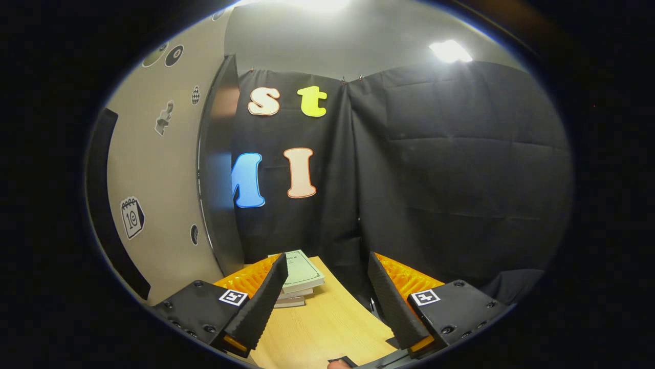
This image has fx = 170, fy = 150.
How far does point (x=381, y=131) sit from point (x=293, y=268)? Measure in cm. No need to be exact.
83 cm
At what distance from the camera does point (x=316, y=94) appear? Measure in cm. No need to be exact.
89 cm
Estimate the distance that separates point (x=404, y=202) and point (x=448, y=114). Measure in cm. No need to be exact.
52 cm
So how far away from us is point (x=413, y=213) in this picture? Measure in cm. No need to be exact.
67 cm
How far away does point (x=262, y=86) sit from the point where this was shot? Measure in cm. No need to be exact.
73 cm
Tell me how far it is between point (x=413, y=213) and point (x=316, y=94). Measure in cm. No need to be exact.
96 cm
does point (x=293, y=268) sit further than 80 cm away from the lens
No
